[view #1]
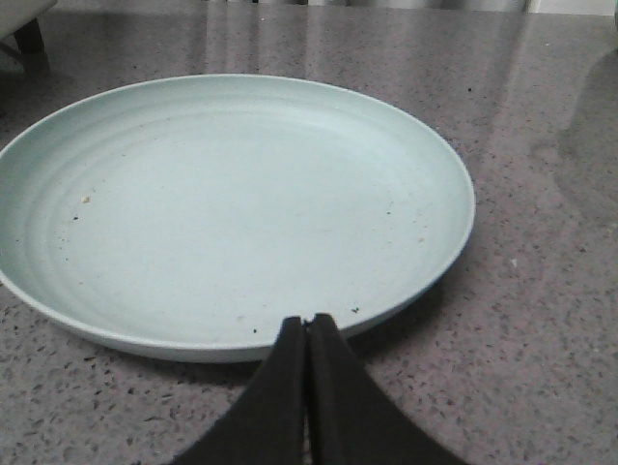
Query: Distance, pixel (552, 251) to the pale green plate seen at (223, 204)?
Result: Around 15.4 cm.
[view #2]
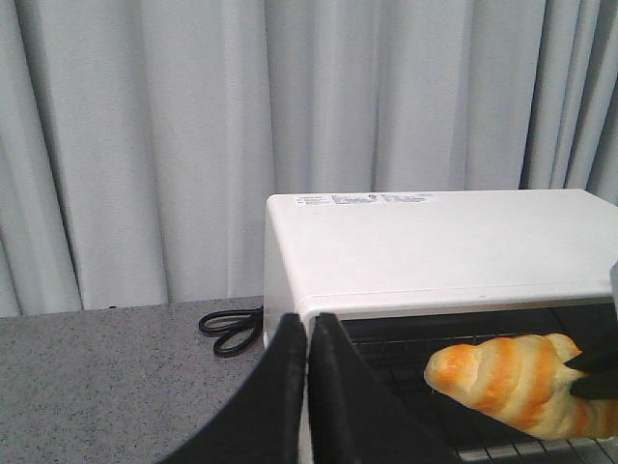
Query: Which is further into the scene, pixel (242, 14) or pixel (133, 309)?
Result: Pixel (133, 309).
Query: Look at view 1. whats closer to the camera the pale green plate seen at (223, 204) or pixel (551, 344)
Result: Pixel (551, 344).
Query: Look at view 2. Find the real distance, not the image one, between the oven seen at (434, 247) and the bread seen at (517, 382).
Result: Around 10.9 cm.
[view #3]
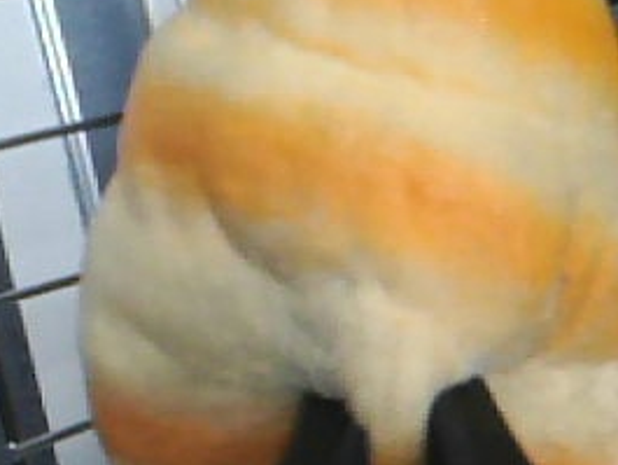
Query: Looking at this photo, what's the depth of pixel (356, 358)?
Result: Around 10.7 cm.
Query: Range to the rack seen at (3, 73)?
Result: Around 22.3 cm.
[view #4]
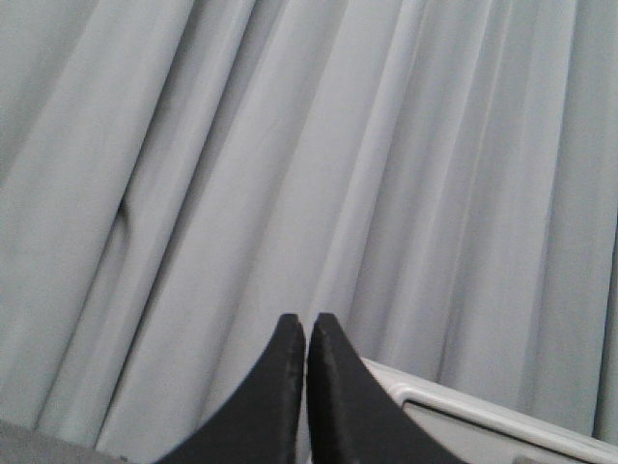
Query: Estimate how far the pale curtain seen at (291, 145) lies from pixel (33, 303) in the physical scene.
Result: Around 37.9 cm.
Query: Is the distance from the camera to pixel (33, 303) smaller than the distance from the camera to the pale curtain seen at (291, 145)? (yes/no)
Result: Yes.
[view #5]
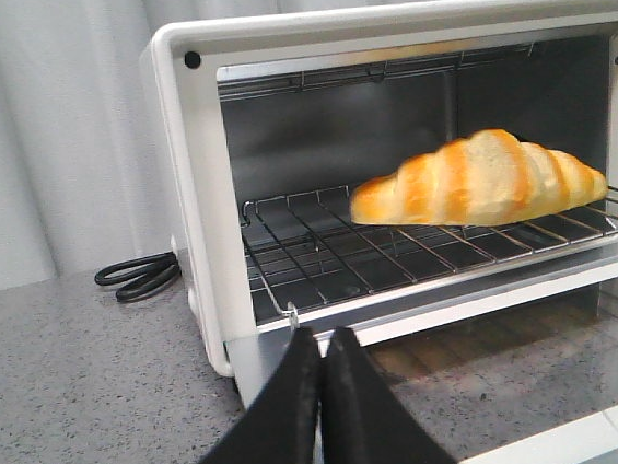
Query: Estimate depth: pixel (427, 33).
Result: Around 28.7 cm.
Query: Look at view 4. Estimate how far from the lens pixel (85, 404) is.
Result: Around 56.9 cm.
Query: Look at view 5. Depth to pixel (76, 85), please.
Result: Around 53.2 cm.
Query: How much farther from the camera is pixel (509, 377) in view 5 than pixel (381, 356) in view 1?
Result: 13.2 cm.
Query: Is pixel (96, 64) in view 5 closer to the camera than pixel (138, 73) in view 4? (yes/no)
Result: Yes.
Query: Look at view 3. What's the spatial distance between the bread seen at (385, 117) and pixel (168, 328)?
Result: Around 3.1 cm.
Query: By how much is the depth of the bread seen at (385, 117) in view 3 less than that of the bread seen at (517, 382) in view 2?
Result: 20.4 cm.
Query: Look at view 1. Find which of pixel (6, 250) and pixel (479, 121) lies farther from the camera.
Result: Pixel (479, 121).
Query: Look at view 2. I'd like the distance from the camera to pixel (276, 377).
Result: Around 8.1 cm.
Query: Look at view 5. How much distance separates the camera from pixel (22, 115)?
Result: Around 53.0 cm.
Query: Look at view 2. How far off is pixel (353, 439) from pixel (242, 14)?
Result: Around 51.3 cm.
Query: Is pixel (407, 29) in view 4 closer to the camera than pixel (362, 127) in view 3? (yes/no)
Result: No.
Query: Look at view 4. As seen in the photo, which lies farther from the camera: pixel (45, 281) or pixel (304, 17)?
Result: Pixel (304, 17).
